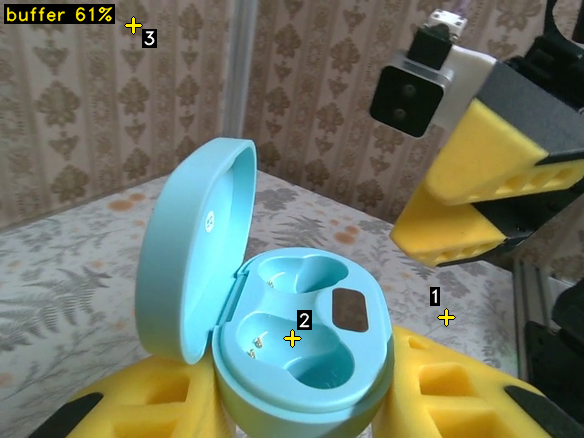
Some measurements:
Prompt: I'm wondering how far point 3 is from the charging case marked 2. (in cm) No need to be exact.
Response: 70 cm

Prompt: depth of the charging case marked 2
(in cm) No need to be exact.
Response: 8 cm

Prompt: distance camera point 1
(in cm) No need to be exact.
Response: 53 cm

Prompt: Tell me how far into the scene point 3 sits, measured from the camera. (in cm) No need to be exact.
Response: 61 cm

